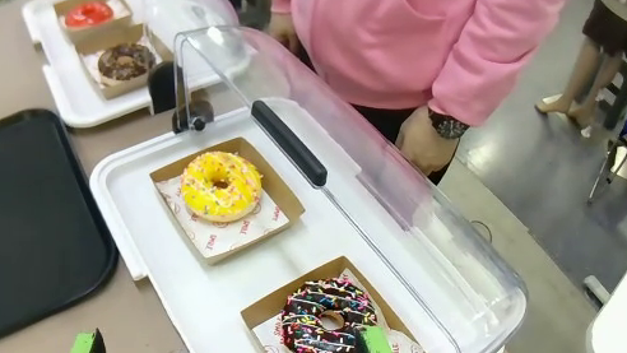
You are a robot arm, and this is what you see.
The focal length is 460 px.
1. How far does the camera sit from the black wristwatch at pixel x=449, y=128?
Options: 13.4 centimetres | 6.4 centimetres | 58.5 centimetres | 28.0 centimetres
58.5 centimetres
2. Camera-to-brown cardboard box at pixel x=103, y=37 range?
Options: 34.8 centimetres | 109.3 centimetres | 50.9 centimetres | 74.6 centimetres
74.6 centimetres
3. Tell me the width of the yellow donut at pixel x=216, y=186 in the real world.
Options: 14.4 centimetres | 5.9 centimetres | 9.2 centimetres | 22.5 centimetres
9.2 centimetres
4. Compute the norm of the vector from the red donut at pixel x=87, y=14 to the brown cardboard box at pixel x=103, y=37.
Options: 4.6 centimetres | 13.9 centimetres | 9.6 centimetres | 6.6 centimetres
9.6 centimetres
